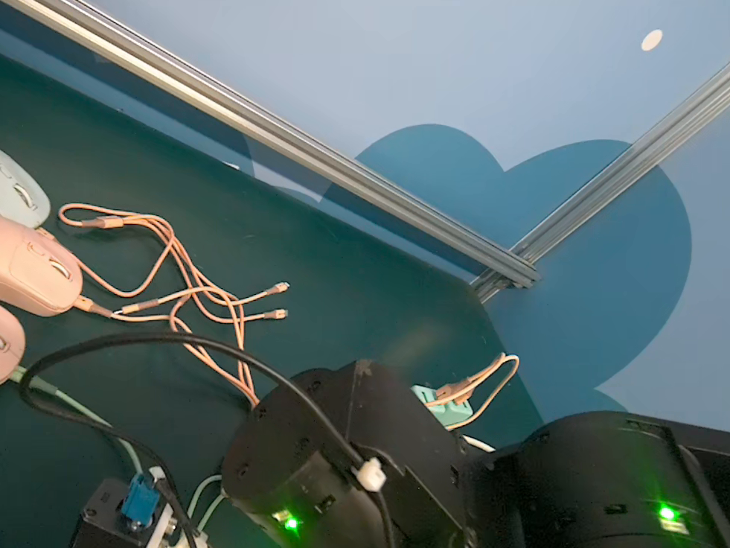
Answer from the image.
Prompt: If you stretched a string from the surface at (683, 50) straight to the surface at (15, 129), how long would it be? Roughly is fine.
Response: 34 inches

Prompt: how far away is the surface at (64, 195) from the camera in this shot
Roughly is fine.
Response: 16 inches

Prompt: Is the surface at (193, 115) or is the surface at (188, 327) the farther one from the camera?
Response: The surface at (193, 115)

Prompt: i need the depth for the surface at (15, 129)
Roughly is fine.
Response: 16 inches

